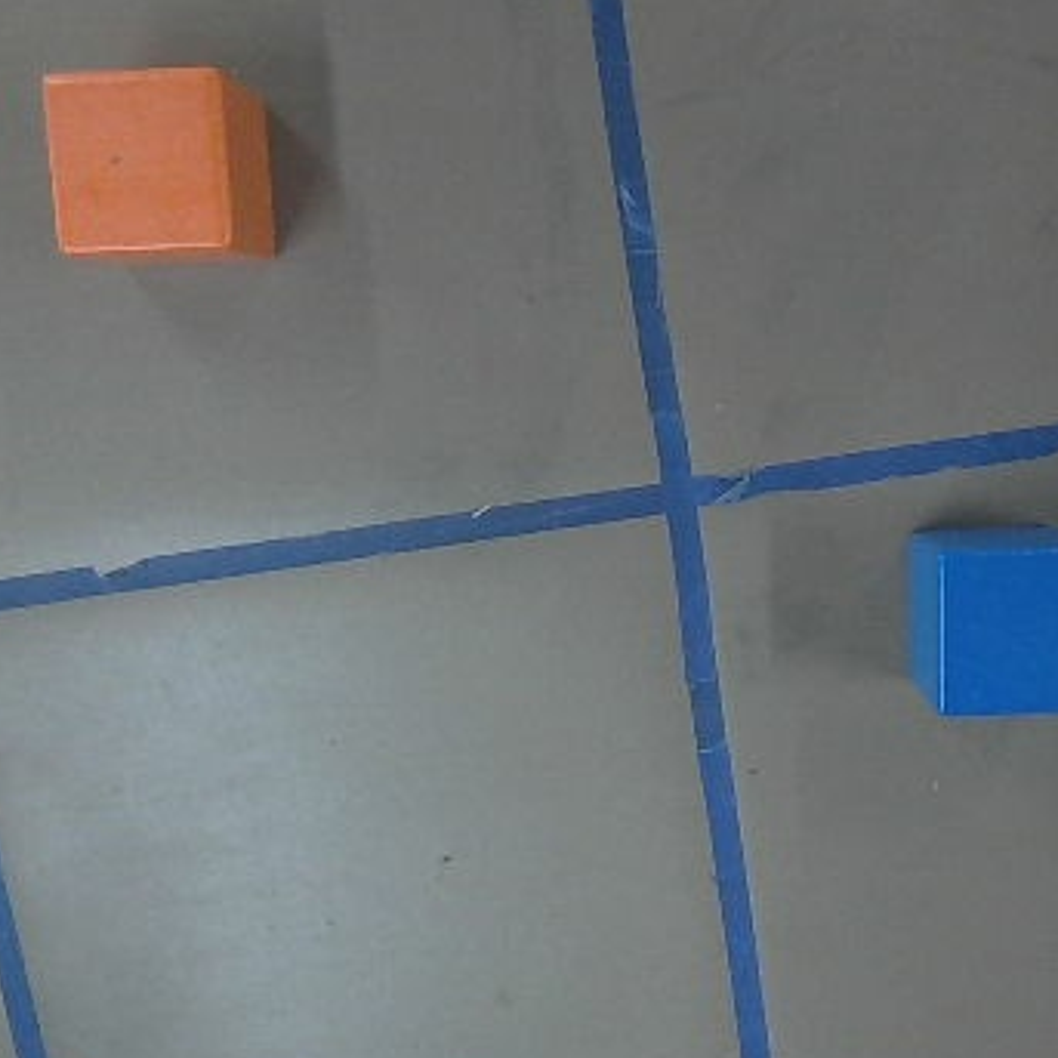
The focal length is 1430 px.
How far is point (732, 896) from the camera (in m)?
0.48
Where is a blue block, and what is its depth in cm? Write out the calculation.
Pixel: (1007, 603)
Opposite edges: (1007, 529), (1007, 714)
Span in pixels = 714 − 529 = 185 px
Actual span ≈ 5.5 cm
Distance = focal length × actual span / span in pixels = 1430 × 5.5 / 185 = 42.5 cm
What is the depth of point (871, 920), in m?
0.48
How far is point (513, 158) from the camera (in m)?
0.44
